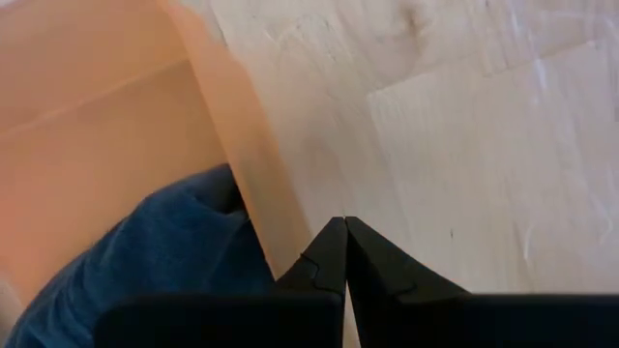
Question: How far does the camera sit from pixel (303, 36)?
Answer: 12.6 centimetres

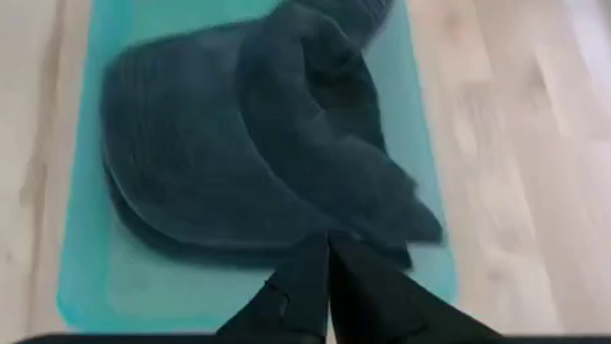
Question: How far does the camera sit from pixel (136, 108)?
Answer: 22.2 centimetres

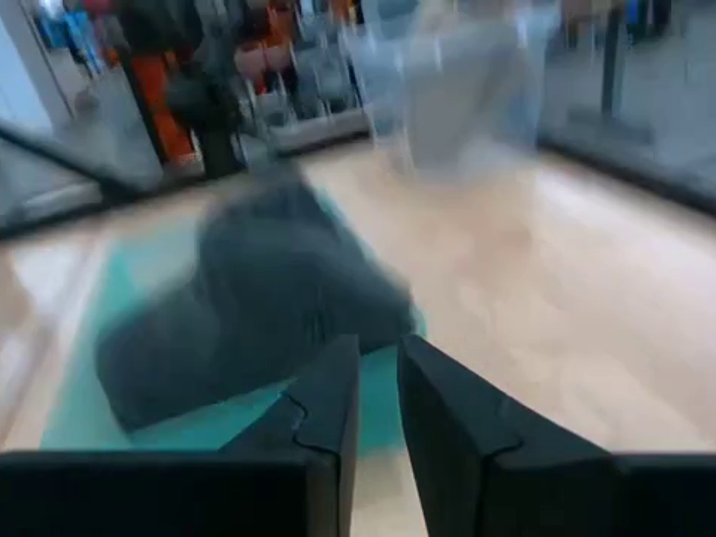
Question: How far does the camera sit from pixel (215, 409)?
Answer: 25.9 centimetres

